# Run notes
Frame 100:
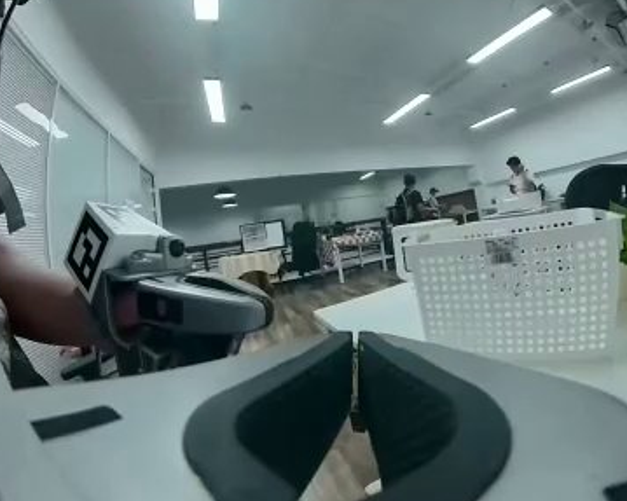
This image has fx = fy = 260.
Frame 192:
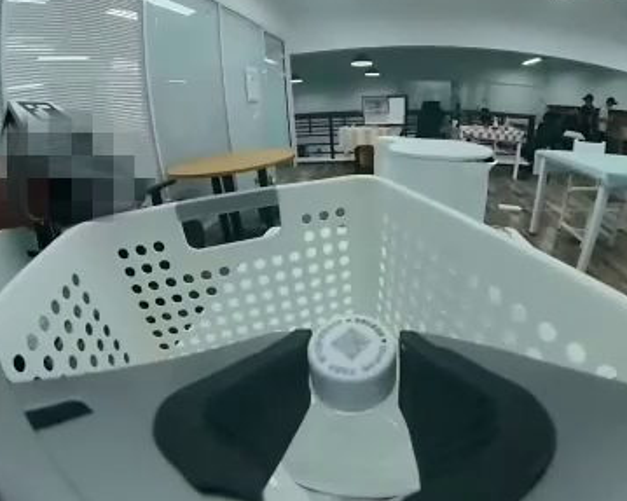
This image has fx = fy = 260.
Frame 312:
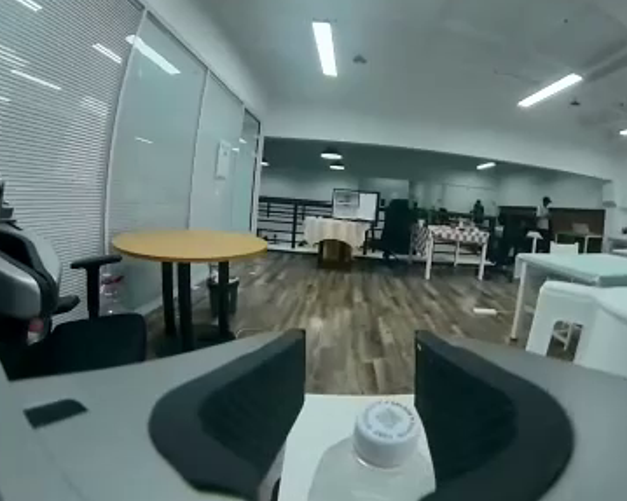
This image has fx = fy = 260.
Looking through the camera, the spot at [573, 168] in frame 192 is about 1.22 m away.
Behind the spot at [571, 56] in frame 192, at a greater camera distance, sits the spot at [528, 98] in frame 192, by 1.22 m.
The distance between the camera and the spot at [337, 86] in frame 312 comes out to 4.17 m.
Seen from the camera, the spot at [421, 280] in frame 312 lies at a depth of 3.67 m.
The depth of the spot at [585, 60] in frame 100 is 2.52 m.
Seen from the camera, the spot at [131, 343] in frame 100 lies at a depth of 0.22 m.
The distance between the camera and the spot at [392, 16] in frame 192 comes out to 3.20 m.
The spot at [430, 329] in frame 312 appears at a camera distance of 2.25 m.
